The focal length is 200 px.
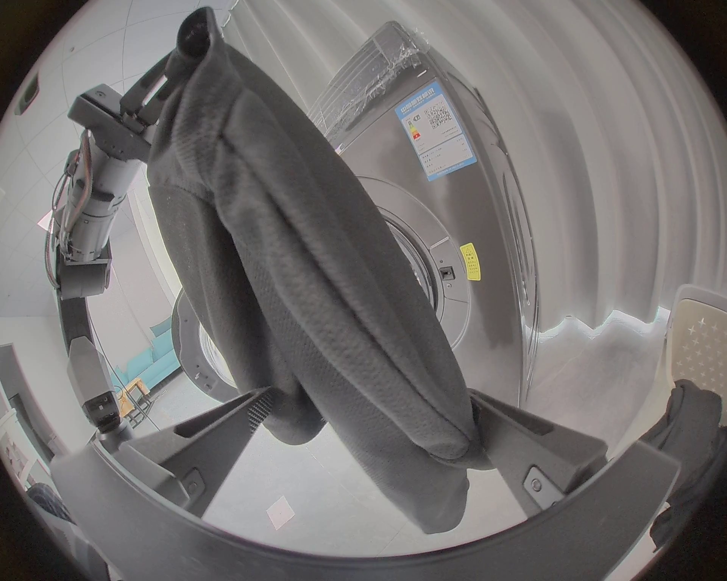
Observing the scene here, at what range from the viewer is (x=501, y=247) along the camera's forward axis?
209 mm

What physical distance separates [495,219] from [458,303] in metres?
0.145

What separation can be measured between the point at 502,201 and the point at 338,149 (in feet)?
0.865

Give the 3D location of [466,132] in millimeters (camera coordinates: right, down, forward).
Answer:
(114, -177, 166)

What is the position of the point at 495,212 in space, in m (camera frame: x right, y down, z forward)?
(0.153, -0.091, 0.194)

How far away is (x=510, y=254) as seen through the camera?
0.208 metres

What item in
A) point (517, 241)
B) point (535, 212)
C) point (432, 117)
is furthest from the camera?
point (535, 212)

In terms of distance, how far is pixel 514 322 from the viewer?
9.49 inches

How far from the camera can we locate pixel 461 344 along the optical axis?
1.090ft

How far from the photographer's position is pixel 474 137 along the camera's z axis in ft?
0.552

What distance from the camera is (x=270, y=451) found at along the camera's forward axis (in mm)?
607

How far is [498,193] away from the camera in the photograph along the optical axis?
0.188m

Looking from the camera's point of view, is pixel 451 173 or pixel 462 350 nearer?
pixel 451 173

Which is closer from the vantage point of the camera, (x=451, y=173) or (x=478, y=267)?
(x=451, y=173)

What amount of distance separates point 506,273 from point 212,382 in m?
0.669

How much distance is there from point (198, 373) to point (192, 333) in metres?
0.105

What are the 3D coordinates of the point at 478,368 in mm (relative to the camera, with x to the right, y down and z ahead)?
(218, 151, 330)

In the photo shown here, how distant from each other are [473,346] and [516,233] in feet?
0.658

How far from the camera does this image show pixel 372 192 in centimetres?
30.1

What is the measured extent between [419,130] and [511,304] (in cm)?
25.7

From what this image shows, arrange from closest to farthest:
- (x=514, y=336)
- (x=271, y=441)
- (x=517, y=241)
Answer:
1. (x=517, y=241)
2. (x=514, y=336)
3. (x=271, y=441)

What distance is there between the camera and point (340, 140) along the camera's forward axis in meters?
0.273

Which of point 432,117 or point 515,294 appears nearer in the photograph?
point 432,117
